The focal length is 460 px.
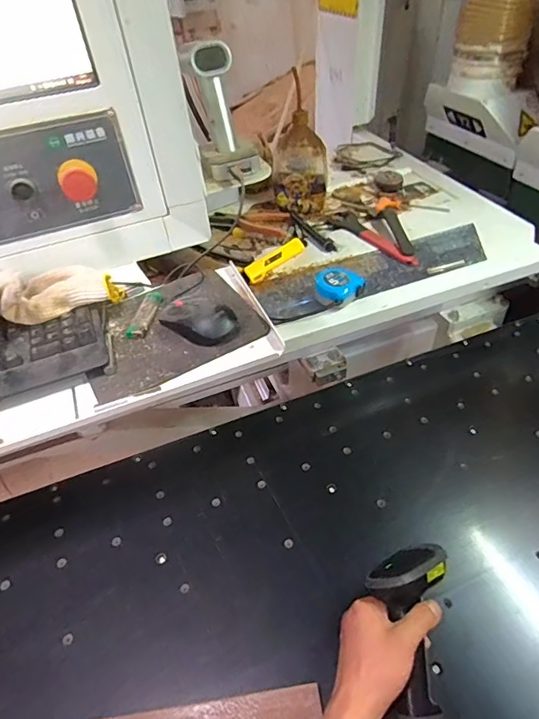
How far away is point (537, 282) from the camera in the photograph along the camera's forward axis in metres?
1.170

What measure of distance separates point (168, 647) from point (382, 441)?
40.8 centimetres

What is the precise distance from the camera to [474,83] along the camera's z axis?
41.28 inches

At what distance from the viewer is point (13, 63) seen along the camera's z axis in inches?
19.45

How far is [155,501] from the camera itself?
0.664 m

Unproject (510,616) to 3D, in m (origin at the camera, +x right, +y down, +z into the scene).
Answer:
(0.283, 0.303, 0.541)

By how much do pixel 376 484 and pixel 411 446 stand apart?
9.3 centimetres

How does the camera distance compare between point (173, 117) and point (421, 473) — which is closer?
point (173, 117)

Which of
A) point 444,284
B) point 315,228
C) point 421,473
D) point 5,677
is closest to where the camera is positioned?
point 5,677

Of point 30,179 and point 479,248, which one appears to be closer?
point 30,179

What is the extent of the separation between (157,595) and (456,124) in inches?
50.13

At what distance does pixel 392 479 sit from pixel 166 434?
612mm

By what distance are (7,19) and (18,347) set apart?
0.344m

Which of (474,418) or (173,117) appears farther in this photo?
(474,418)

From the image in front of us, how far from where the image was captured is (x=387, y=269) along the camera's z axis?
833 millimetres

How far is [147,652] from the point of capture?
0.530 metres

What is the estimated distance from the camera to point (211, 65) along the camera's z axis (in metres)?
0.637

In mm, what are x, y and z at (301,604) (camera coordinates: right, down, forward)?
(40, 299, 561)

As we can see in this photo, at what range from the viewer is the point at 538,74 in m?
1.084

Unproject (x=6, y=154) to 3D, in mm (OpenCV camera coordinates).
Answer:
(-307, -240, 536)

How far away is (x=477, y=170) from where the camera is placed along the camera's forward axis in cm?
123.0

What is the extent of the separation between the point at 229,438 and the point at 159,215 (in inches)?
14.01

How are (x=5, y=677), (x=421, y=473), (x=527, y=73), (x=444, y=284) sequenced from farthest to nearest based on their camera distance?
(x=527, y=73) → (x=444, y=284) → (x=421, y=473) → (x=5, y=677)
